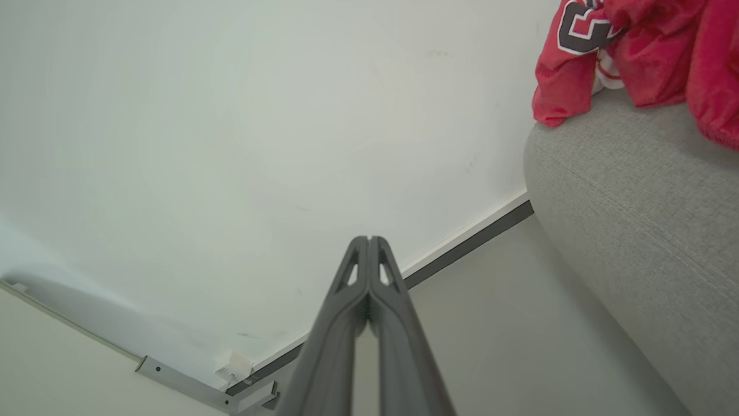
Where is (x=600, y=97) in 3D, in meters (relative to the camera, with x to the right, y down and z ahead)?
(0.235, -0.113, 0.307)

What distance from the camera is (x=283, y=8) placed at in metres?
0.531

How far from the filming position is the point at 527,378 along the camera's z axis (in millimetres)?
495

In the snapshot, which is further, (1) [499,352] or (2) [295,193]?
(2) [295,193]

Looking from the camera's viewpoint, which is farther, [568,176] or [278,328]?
[278,328]

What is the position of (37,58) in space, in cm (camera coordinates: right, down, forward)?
(-63.4, -28.6, 56.2)

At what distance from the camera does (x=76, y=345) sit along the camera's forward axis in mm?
696

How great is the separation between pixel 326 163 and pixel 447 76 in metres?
0.295

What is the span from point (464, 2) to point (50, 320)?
3.705 ft

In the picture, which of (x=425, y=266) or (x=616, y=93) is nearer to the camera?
(x=616, y=93)

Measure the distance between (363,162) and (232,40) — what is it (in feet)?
1.059

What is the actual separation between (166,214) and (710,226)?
89.4 centimetres

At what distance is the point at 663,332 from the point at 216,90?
0.717 m

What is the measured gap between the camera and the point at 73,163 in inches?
26.17

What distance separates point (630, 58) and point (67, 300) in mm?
1342

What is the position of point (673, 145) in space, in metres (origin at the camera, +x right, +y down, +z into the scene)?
(0.229, -0.048, 0.221)

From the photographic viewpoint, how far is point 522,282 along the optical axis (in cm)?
62.8

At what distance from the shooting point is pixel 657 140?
233mm

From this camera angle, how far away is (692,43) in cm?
20.4

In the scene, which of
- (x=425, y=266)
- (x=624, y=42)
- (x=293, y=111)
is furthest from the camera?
(x=425, y=266)

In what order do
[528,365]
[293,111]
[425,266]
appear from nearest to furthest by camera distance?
[528,365], [293,111], [425,266]

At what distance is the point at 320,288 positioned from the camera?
0.843 metres

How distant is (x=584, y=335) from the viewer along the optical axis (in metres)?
0.481
